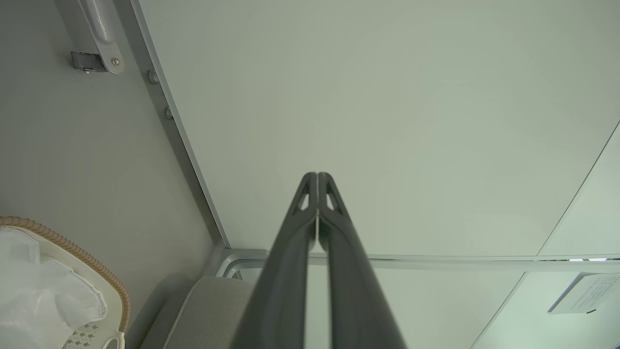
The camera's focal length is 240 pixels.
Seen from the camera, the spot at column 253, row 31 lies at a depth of 20.0 inches.
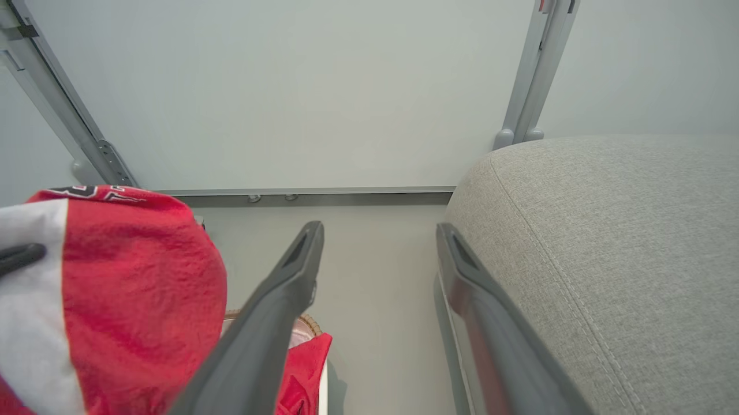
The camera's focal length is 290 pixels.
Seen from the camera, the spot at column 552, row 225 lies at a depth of 10.5 inches.
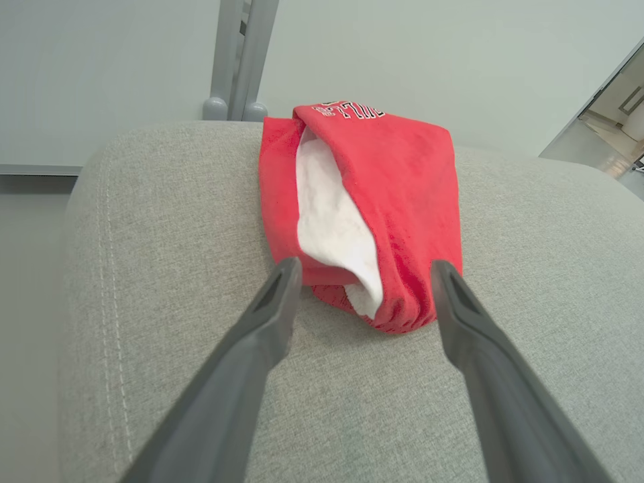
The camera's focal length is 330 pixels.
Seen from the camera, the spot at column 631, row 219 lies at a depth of 21.4 inches.
